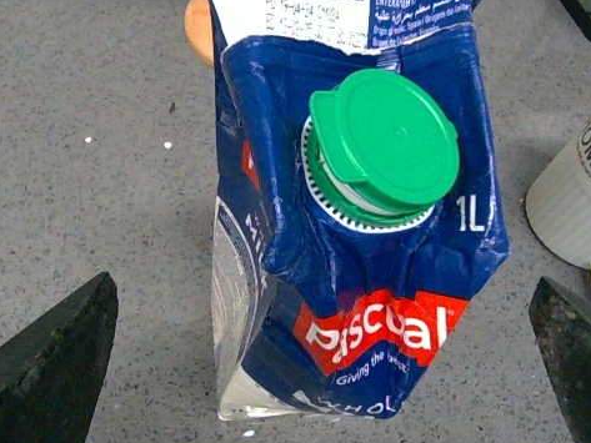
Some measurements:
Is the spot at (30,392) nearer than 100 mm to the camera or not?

Yes.

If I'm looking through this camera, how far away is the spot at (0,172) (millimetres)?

304

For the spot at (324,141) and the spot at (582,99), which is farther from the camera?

spot at (582,99)

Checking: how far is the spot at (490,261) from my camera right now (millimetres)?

102

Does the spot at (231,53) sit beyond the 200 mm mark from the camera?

No.

